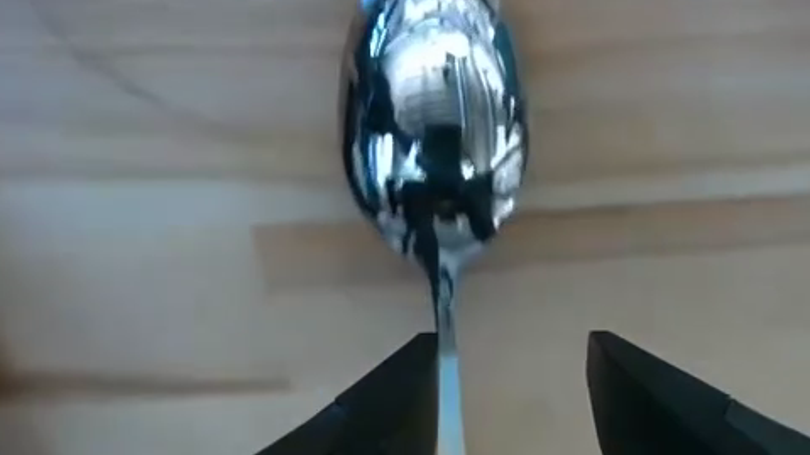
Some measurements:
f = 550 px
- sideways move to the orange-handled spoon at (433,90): left 0.016 m
